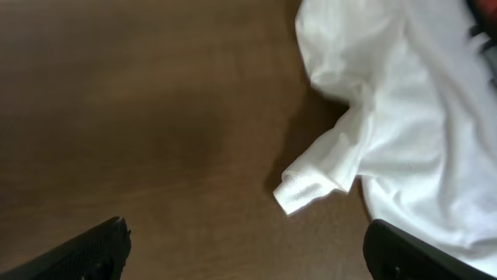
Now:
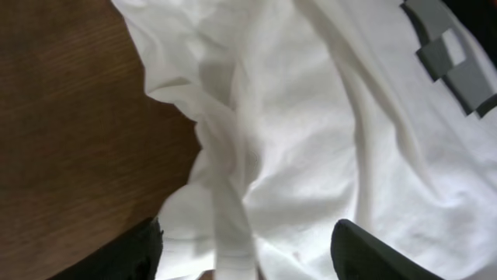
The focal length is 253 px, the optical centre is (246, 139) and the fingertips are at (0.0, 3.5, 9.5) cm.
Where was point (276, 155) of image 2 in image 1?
[391, 127]
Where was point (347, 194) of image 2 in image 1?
[437, 162]
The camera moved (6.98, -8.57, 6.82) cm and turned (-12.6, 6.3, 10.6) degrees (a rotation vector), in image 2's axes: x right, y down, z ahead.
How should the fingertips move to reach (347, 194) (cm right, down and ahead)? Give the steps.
Same point in image 1: (437, 162)
Lens distortion: small
Without the rotation = (437, 162) rotated by (12.6, -6.3, -10.6) degrees = (396, 75)
Parallax in y = 75 − 194 = -119 px
Pixels from centre = 75 − 139 = -64 px
Depth = (focal length × move down − pixels from centre × move ahead) ÷ parallax = (253 × (-8.57) − (-64) × 6.82) ÷ (-119) = (-2168.21 − (-436.48)) ÷ (-119) = -1731.73 ÷ (-119) = 14.6 cm
Right of the camera = (x − centre x) × depth ÷ focal length = (347 − 246) × 14.6 ÷ 253 = 5.8 cm
Down from the camera = (y − centre y) × depth ÷ focal length = (194 − 139) × 14.6 ÷ 253 = 3.2 cm
From the fingertips = (right, down, depth) − fingertips = (5.8, 3.2, 14.6) − (0.0, 3.5, 9.5) = (5.8, -0.3, 5.1) cm
Between the fingers? no
